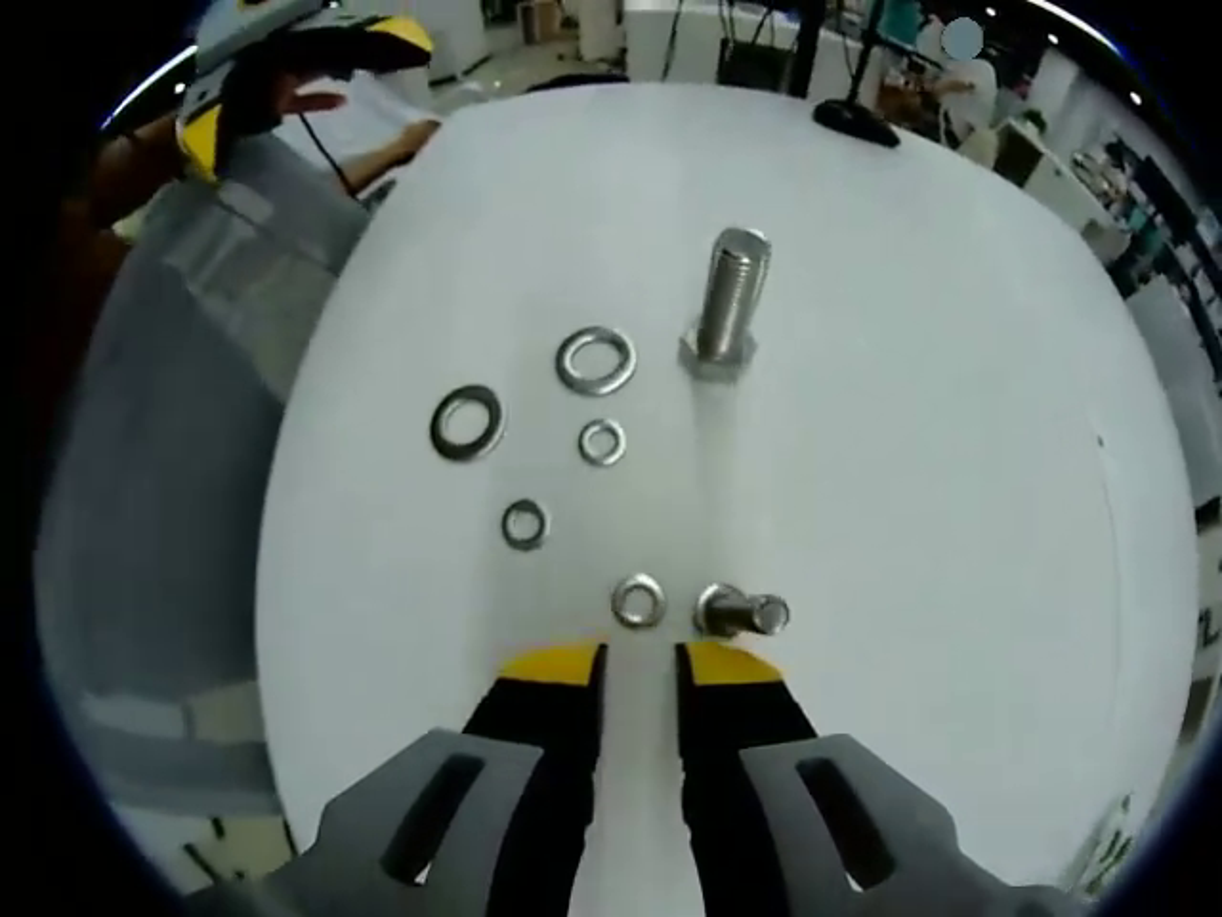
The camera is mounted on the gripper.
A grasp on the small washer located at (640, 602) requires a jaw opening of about 1.9 cm.
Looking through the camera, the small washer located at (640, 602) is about 13.7 cm away.
